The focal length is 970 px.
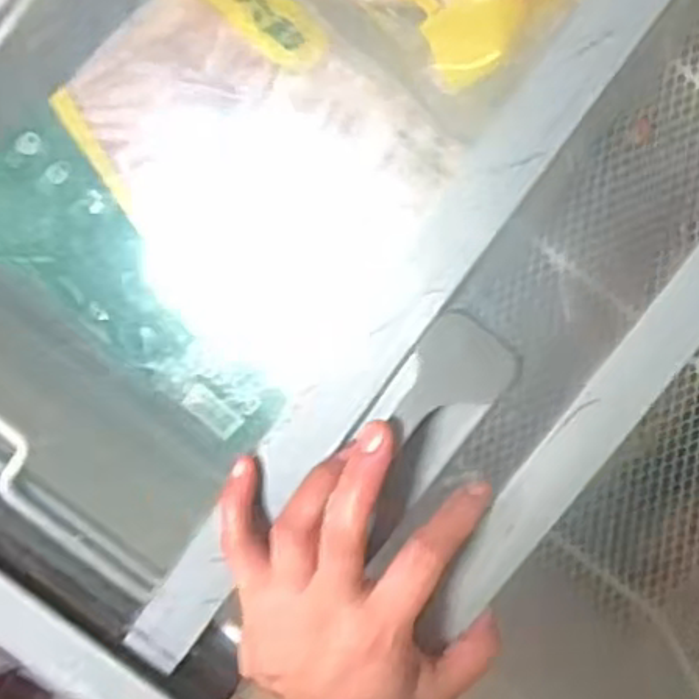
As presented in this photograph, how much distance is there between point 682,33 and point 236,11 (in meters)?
0.311

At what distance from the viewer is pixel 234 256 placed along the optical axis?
2.020 ft

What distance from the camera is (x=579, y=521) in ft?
2.392

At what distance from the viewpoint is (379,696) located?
1.410 feet

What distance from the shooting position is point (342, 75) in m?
0.604

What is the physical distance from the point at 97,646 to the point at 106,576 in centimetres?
3.2

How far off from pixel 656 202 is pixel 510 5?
0.685 ft

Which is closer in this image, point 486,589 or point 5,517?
point 486,589

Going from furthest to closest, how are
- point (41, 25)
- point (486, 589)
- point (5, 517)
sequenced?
1. point (41, 25)
2. point (5, 517)
3. point (486, 589)

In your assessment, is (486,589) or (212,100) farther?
(212,100)

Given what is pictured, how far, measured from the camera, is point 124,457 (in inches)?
23.85

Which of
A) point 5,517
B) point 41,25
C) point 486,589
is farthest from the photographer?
point 41,25

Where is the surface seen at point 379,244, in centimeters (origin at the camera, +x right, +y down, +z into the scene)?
(2.1, -6.6, 61.3)

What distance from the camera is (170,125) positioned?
1.973 feet

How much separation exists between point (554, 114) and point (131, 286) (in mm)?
311

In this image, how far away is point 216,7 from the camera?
60.1 centimetres

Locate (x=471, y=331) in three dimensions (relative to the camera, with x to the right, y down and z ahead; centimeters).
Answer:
(5.4, -0.8, 41.8)

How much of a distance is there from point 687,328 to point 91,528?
307mm

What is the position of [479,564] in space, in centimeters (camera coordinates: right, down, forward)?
(6.1, 9.9, 45.1)

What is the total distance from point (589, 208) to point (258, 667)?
0.404 m

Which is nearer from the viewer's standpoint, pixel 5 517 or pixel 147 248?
pixel 5 517

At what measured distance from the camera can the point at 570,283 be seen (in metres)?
0.711

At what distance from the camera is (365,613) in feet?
1.387
